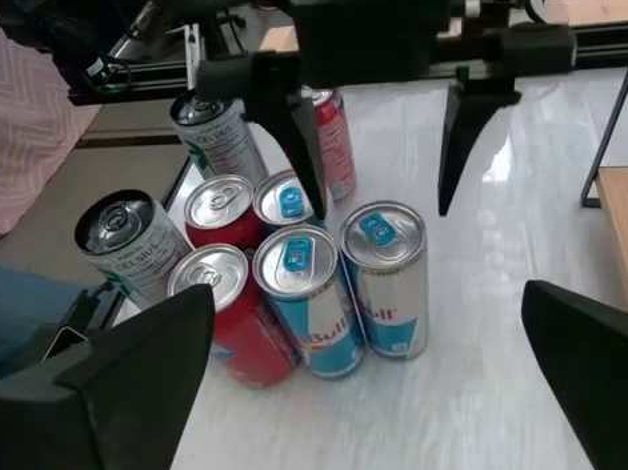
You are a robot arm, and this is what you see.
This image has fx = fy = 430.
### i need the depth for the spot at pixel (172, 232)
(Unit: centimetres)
29.2 cm

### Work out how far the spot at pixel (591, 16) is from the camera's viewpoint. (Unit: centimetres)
57.1 cm

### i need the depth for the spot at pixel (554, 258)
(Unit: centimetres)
36.6 cm

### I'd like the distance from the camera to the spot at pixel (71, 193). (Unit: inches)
76.4 in

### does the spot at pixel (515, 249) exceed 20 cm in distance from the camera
Yes

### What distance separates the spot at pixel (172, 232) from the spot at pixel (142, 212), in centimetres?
2.4 cm

